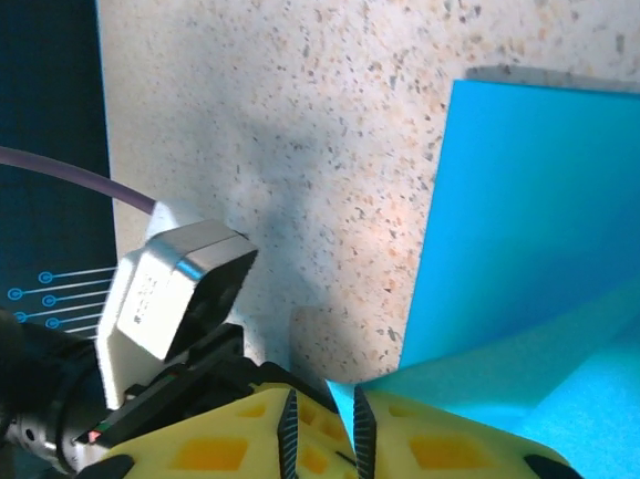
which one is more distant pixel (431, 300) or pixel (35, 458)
Pixel (35, 458).
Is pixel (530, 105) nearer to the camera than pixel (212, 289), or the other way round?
Pixel (530, 105).
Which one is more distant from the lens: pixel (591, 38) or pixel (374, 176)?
Pixel (374, 176).
